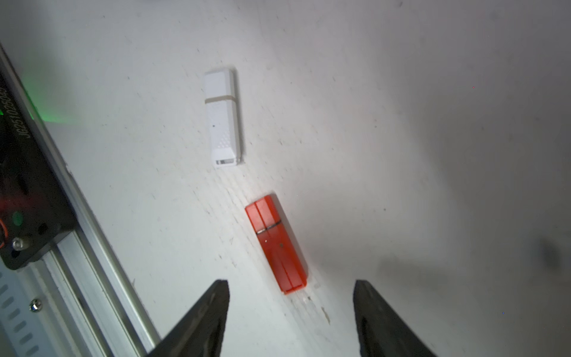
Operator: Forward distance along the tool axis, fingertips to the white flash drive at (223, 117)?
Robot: 5.8 cm forward.
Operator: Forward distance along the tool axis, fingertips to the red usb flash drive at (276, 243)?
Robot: 2.6 cm forward.
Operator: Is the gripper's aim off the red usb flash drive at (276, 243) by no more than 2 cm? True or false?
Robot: true
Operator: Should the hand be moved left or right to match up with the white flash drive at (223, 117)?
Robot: Hmm, left.
